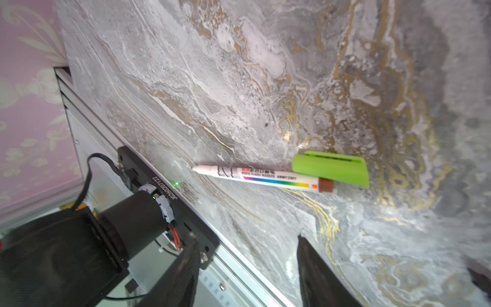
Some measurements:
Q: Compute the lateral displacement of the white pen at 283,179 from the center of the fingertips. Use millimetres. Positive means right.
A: +27
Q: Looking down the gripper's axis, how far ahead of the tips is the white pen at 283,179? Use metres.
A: 0.04
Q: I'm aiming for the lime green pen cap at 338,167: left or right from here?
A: right
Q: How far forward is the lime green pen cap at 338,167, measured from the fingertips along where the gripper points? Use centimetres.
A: 2
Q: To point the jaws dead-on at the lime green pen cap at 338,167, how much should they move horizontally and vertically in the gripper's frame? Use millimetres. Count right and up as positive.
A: [+53, +35]
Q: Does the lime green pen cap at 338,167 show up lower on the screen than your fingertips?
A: no
